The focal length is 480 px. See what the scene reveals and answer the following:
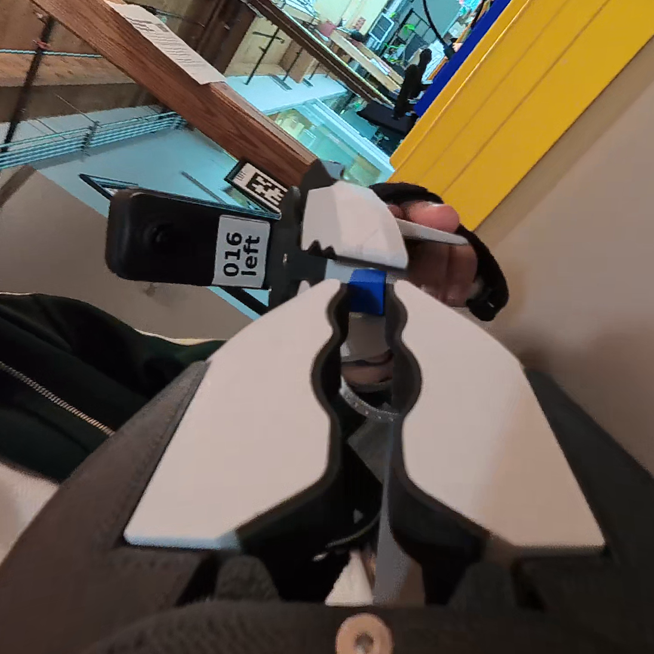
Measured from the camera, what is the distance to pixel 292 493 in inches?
2.84

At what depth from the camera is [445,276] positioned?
0.232 metres

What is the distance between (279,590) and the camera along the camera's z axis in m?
0.304

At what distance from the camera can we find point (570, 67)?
1.288 ft

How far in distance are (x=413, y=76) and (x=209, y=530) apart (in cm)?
123.1

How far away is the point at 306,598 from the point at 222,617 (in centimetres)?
28.5

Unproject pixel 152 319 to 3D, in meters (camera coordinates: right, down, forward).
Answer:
(-1.444, -0.061, 4.209)

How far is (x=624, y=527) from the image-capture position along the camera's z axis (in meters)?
0.064

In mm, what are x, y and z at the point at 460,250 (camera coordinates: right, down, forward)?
(68, -38, 234)

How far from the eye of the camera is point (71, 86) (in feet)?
14.913

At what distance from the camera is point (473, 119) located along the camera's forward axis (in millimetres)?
420

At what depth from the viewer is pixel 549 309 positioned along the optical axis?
0.877ft

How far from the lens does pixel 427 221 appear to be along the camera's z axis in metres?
0.217

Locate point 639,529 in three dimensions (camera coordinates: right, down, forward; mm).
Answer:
(44, 28, 64)

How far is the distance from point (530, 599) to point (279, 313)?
0.074 metres
